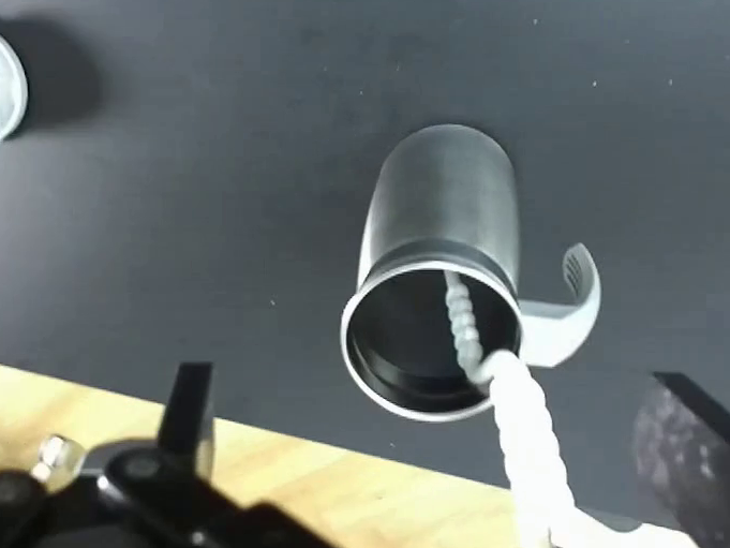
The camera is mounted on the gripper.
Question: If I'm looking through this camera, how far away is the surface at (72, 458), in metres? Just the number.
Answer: 1.715

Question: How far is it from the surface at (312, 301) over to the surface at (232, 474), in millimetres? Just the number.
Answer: 1153

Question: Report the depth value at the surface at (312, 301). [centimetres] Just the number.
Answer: 62.7

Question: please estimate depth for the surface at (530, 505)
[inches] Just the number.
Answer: 11.9

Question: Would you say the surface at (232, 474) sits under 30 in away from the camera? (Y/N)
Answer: N

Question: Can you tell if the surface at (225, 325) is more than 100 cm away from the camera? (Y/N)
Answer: N

